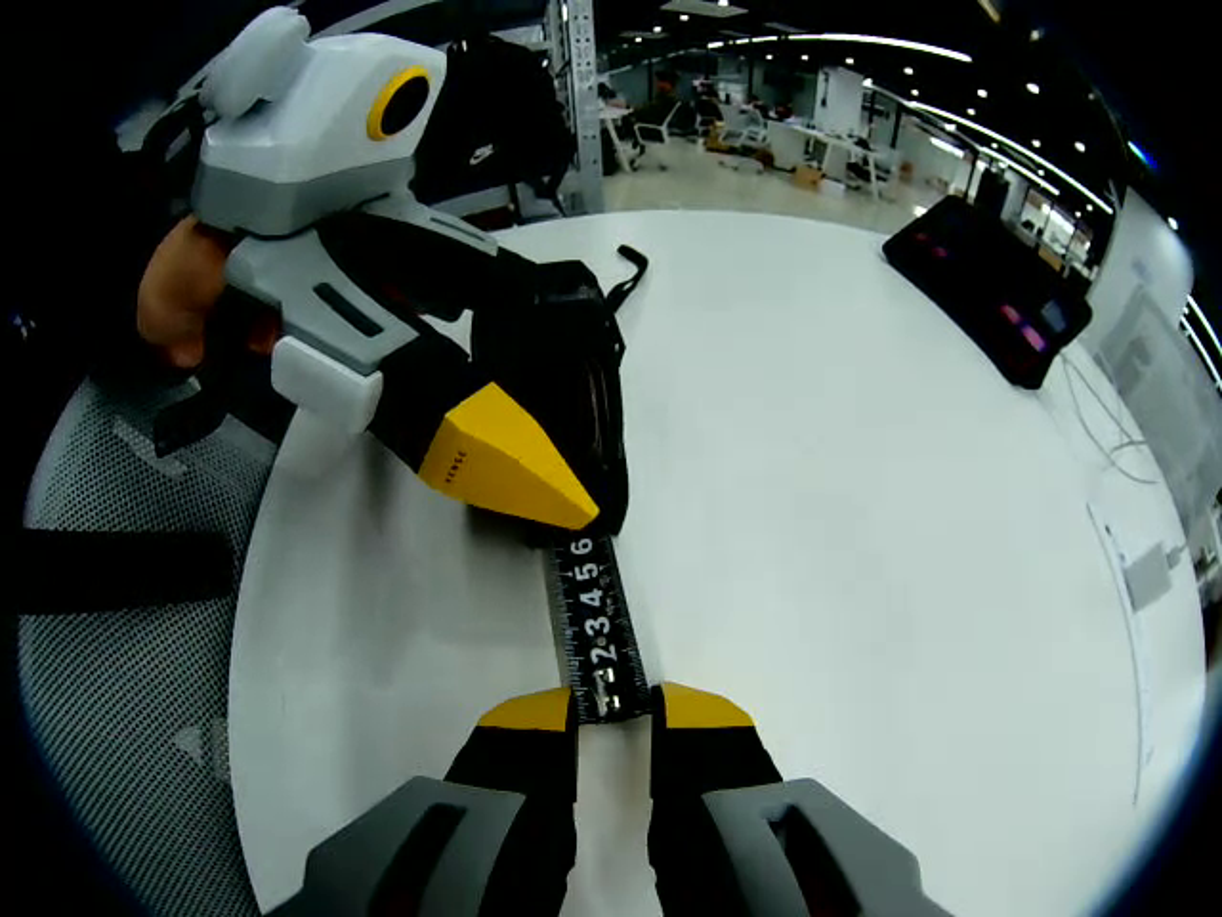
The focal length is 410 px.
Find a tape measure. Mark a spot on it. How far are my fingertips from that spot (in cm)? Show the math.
Where the fingertips would meet: pixel (624, 672), depth: about 12.5 cm
Tape measure: pixel (592, 621), depth: about 11.7 cm
Forward = object depth - fingertip depth = 11.7 - 12.5 = -0.8 cm
Right of the fingertips: about -1.0 cm
Down from the fingertips: about -2.2 cm
Straight-line distance = sqrt(forward^2 + right^2 + down^2) = sqrt((-0.8)^2 + (-1.0)^2 + (-2.2)^2) = 2.5 cm
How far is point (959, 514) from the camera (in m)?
0.15
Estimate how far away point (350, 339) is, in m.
0.09
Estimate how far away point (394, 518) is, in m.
0.17
